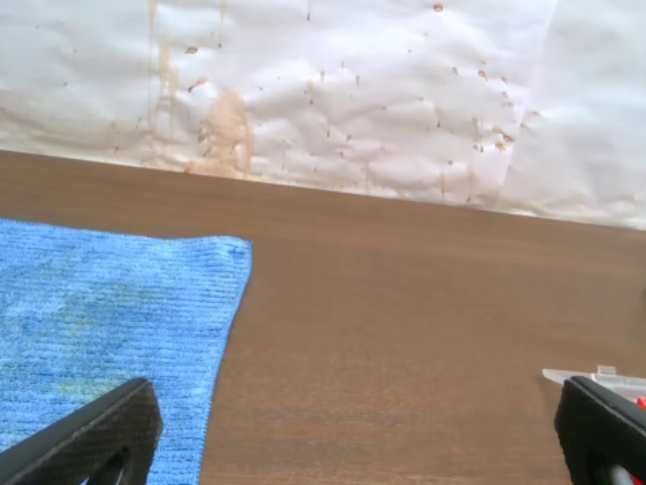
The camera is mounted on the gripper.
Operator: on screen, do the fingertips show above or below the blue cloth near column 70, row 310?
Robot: below
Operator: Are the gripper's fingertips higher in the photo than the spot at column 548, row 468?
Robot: yes
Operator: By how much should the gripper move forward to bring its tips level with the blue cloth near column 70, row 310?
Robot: 190 mm
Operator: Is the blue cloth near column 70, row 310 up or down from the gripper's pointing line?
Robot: down
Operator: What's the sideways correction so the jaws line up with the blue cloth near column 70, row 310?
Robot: left: 225 mm
